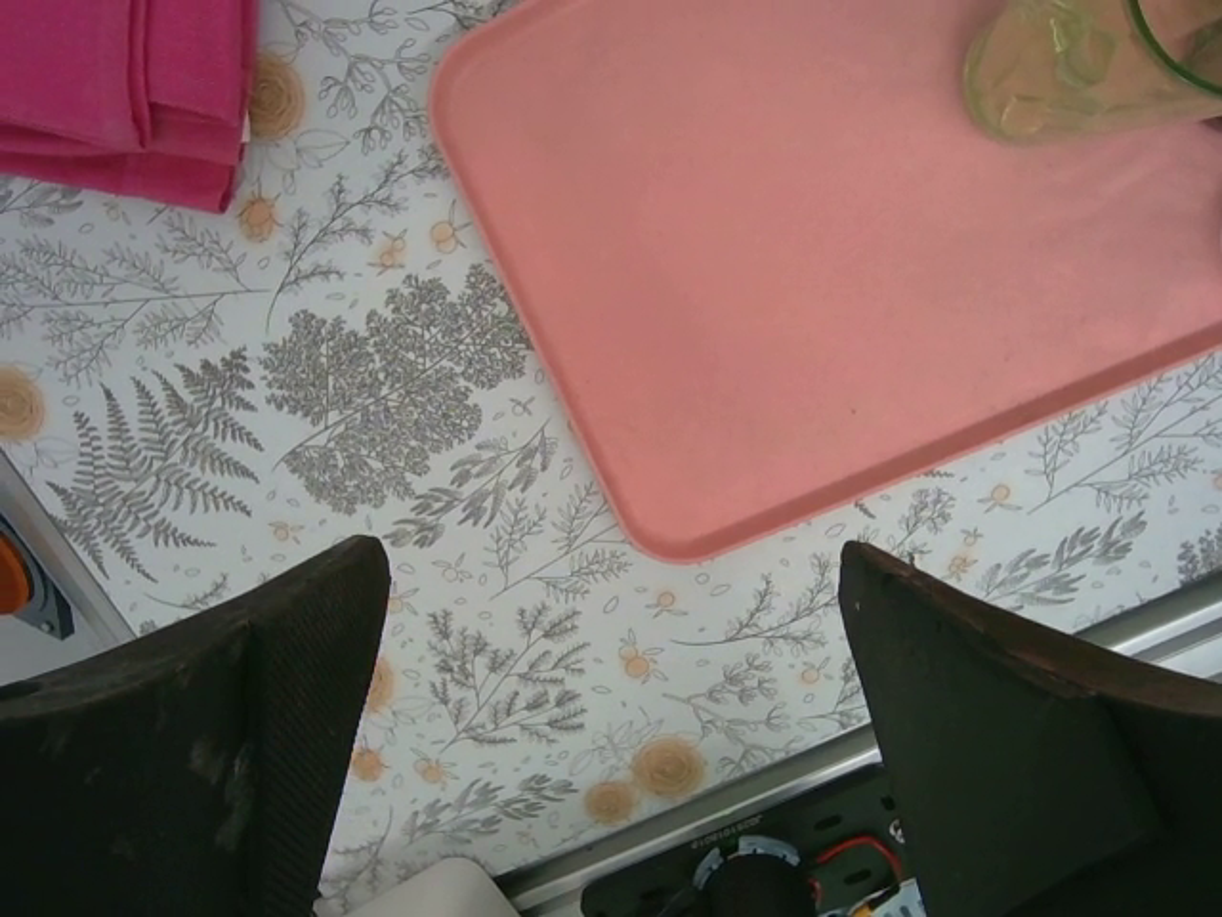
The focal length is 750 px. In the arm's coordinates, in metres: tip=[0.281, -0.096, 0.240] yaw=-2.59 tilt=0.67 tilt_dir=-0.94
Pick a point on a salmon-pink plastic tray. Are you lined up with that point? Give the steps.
Salmon-pink plastic tray: at (791, 287)
Going straight down, the gripper lands at: (643, 408)
Error right in the image ≈ 0.070 m
Error up in the image ≈ 0.058 m
Image right, in the arm's axes = (cos(yaw), sin(yaw)) = (cos(-2.59), sin(-2.59)) = (-0.852, -0.524)
Image up, in the arm's axes = (-sin(yaw), cos(yaw)) = (0.524, -0.852)
Move = error right × image right + error up × image up = 0.070 × (-0.852, -0.524) + 0.058 × (0.524, -0.852) = (-0.029, -0.086) m
Target = tip + move = (0.281, -0.096) + (-0.029, -0.086) = (0.252, -0.182) m
Length of the move = √((-0.029)² + (-0.086)²) = 0.091 m
Lined up (within 0.02 m)? 0.091 ≥ 0.02, so no
